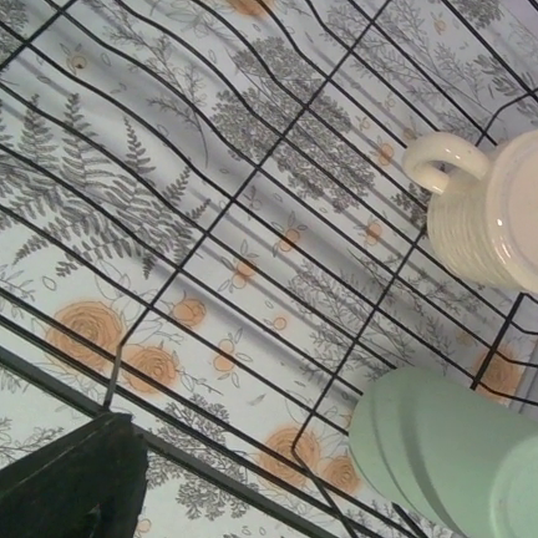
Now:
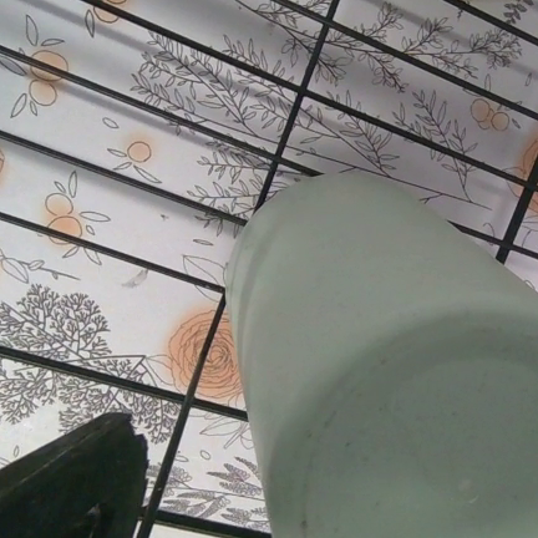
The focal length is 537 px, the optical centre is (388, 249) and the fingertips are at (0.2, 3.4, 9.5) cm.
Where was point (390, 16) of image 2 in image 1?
[421, 276]
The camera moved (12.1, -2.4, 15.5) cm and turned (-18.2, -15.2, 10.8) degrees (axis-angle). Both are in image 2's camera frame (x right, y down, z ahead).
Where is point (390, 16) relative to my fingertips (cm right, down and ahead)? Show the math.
Same point in image 1: (421, 276)
Lens distortion: small
Without the rotation = (421, 276) rotated by (18.2, 15.2, -10.8) degrees = (562, 76)
Shift in x = 562 - 390 = 172 px
Pixels from centre = 562 - 388 = 174 px
Depth = (focal length * move right - pixels from centre * move ahead) / shift = (537 * 12.1 - 174 * 15.5) / 172 = (6497.7 - 2697) / 172 = 3800.7 / 172 = 22.1 cm
Right of the camera = (x - centre x) * depth / focal length = (390 - 388) * 22.1 / 537 = 0.1 cm
Down from the camera = (y - centre y) * depth / focal length = (16 - 249) * 22.1 / 537 = -9.6 cm
Offset = (right, down, depth) - fingertips = (0.1, -9.6, 22.1) - (0.2, 3.4, 9.5) = (-0.1, -13.0, 12.6) cm
Would the fingertips close on that exact spot? no
